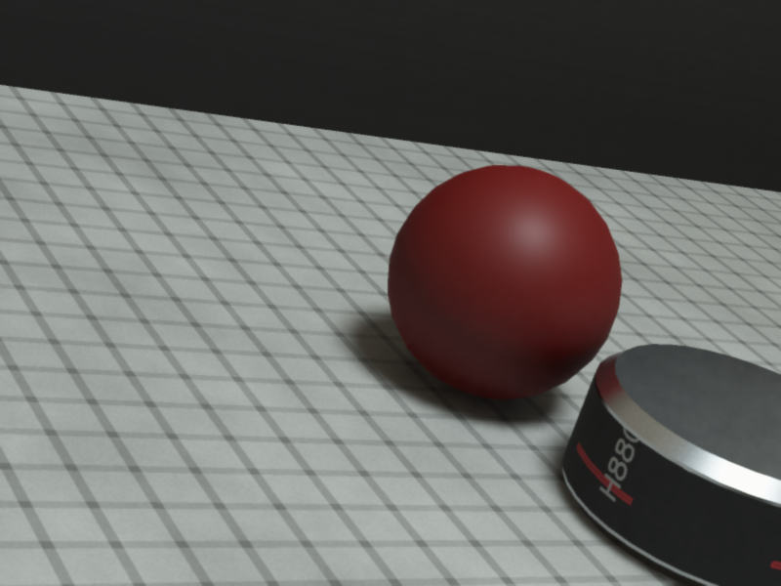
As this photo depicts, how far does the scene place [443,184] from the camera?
1.658 ft

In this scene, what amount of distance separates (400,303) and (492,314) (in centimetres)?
3.0

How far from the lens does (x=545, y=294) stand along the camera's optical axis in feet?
1.57

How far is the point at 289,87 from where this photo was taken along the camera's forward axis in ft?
2.67

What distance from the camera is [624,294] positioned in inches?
25.21

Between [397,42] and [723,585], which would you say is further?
[397,42]

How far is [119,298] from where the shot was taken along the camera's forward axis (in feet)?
1.65

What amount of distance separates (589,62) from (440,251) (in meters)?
0.42

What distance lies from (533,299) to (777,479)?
3.26 inches

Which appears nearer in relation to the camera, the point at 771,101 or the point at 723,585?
the point at 723,585

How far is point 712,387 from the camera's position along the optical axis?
48.0 cm

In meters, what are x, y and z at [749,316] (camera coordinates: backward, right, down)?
(-0.660, 0.132, 0.009)

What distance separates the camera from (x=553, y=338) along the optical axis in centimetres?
48.4

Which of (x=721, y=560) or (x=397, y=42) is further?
(x=397, y=42)

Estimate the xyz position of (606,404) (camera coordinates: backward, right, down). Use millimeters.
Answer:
(-458, 55, 29)

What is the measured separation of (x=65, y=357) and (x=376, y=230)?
18.4 centimetres

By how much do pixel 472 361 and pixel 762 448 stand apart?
83 mm

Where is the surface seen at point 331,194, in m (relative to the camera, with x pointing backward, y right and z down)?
(-0.643, -0.021, -0.035)

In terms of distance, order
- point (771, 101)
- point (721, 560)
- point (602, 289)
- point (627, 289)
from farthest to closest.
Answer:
point (771, 101)
point (627, 289)
point (602, 289)
point (721, 560)

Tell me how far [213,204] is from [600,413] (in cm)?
18.7

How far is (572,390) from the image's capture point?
0.54 m

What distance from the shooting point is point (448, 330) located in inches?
19.13

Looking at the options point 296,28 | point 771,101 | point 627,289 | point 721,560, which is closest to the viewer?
point 721,560
